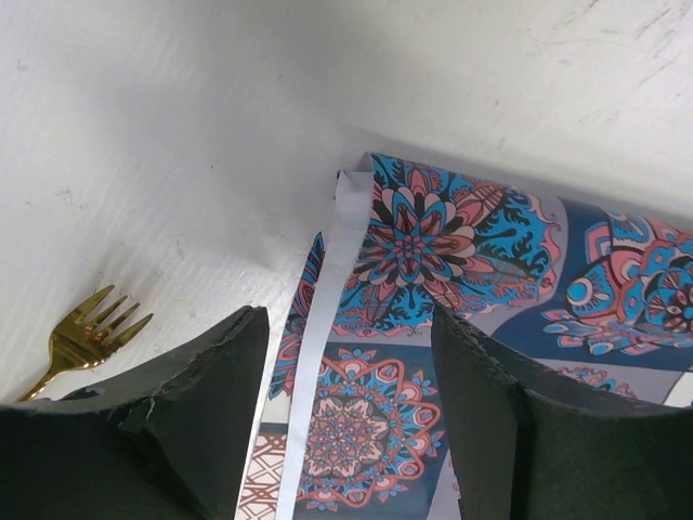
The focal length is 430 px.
| camera range to the spot at column 207, row 96 | 0.145 meters |
| estimated depth of the spot at column 322, row 495 | 0.226 meters |
| d(the spot at column 322, row 495, the spot at column 186, row 59) | 0.214 meters |
| the spot at column 654, row 94 z distance from camera | 0.162 meters |
| the spot at column 186, row 59 depth | 0.140 meters |
